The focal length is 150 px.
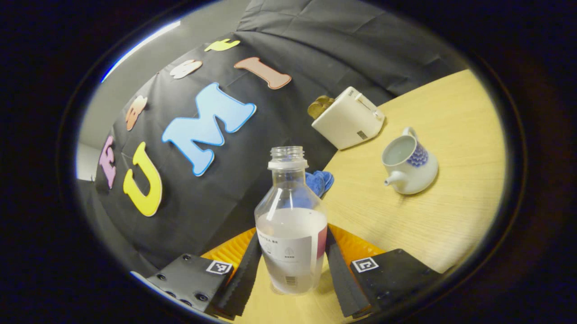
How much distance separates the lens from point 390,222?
6.46 inches

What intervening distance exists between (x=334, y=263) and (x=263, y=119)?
1.899ft

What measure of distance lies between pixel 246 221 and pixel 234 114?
498 millimetres

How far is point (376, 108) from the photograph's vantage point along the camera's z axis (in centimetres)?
35.6

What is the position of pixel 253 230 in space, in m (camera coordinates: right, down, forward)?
(-0.035, 0.074, 0.125)

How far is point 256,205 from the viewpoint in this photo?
53.8cm

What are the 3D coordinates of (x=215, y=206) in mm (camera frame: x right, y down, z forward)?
(-296, 190, 504)

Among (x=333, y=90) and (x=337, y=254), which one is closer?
(x=337, y=254)

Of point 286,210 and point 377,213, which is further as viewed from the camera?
point 377,213

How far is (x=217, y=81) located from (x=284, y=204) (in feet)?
2.446

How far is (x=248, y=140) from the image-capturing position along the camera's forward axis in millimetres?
540

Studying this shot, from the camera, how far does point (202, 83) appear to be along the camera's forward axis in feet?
1.689

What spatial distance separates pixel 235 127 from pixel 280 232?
53.1 cm

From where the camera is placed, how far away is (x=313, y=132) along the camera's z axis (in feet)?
1.969

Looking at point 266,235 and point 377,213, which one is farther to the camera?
point 377,213

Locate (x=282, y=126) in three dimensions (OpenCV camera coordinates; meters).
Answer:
(-0.028, -0.178, 0.574)

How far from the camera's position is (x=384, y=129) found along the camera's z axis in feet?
1.201

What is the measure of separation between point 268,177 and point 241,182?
107 millimetres

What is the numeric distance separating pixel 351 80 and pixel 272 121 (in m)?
0.492

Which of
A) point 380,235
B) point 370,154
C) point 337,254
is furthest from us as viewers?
point 370,154

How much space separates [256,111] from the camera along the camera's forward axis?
0.555 m

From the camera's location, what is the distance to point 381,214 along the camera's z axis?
0.634ft

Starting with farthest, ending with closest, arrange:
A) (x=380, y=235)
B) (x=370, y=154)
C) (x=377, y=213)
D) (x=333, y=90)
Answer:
(x=333, y=90) > (x=370, y=154) > (x=377, y=213) > (x=380, y=235)
